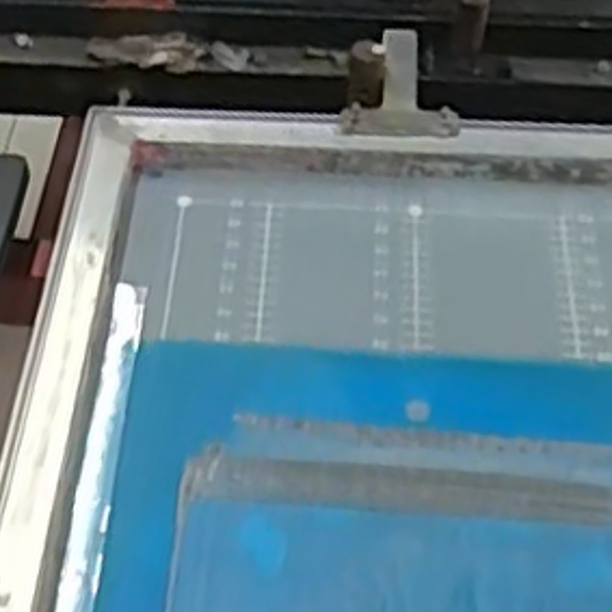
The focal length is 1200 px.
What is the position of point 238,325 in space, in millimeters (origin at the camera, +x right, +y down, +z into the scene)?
(-43, 13, 772)

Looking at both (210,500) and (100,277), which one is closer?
(210,500)

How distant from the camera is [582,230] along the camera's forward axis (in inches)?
32.76

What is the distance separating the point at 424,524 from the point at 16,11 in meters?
0.553

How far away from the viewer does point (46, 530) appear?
63.9 cm

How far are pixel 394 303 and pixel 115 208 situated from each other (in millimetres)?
198

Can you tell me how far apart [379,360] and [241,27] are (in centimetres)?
34.5

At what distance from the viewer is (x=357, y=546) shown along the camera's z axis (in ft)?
2.166

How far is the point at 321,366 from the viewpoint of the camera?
754 millimetres

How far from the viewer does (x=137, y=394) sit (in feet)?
2.380

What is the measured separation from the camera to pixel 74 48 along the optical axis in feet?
3.178

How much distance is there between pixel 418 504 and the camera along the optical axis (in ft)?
2.230

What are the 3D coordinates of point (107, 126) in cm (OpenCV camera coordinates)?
(-14.3, -12.9, 86.0)

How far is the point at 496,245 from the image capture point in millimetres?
820

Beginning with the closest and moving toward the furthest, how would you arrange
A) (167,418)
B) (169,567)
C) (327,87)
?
1. (169,567)
2. (167,418)
3. (327,87)

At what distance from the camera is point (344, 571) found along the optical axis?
65.0 centimetres

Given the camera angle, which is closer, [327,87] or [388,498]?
[388,498]

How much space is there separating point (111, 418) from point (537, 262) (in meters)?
0.303

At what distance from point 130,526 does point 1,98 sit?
38.3 cm

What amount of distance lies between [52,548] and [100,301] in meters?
0.183

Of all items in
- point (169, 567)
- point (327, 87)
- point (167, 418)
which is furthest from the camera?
point (327, 87)

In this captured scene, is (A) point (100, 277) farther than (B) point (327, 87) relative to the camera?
No

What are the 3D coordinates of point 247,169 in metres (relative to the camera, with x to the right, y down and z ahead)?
(-0.042, -0.097, 0.856)
